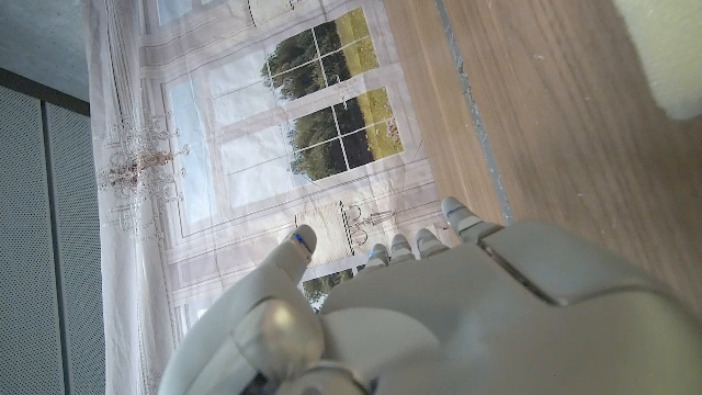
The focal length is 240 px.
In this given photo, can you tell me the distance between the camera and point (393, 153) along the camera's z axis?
1.714 feet

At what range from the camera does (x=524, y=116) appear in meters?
0.179

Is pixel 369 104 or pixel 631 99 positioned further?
pixel 369 104

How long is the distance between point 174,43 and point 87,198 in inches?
43.32

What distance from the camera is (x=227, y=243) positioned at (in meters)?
0.556

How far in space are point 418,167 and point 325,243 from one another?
0.246 meters

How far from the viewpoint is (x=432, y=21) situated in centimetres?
30.6

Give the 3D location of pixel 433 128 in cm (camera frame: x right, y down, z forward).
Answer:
(14.9, -11.6, 41.2)

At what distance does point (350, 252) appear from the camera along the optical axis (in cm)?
51.2

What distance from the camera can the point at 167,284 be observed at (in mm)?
575

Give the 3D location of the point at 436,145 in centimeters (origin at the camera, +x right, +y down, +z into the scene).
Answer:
(15.8, -9.4, 42.5)

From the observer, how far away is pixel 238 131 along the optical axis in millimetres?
587

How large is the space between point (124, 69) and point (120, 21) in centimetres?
15.2

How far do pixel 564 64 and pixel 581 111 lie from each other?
26 millimetres

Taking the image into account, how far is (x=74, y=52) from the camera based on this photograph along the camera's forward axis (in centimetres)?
107.3

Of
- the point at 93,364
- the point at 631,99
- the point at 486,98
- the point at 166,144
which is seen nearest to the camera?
the point at 631,99

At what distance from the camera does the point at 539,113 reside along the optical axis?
0.539 ft

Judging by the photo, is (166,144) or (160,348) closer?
(160,348)

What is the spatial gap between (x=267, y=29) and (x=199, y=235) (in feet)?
1.619

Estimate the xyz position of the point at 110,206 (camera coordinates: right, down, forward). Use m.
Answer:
(-0.600, 0.007, 0.622)

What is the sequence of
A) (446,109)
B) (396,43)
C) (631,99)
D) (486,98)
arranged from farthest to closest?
(396,43), (446,109), (486,98), (631,99)

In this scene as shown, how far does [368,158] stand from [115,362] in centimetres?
73.0

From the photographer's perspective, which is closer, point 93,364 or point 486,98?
point 486,98
